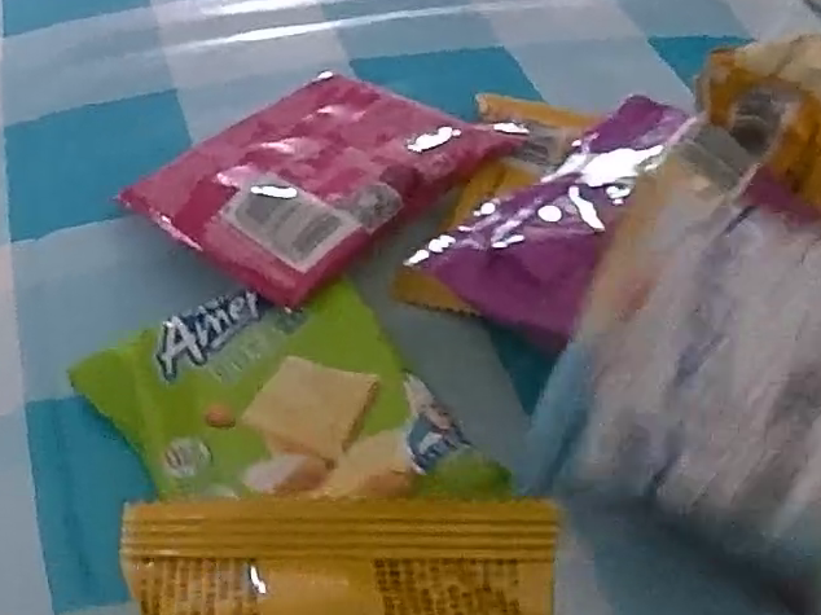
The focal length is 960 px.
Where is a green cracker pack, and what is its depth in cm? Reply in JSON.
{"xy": [277, 414], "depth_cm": 20.0}
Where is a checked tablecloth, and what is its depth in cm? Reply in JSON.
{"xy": [57, 104], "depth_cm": 28.1}
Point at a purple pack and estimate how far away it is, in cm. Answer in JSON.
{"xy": [549, 233], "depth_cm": 19.9}
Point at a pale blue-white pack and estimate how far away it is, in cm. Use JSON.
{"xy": [769, 389], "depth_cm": 16.2}
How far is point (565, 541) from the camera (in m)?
0.20
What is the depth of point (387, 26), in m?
0.31
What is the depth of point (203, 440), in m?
0.20
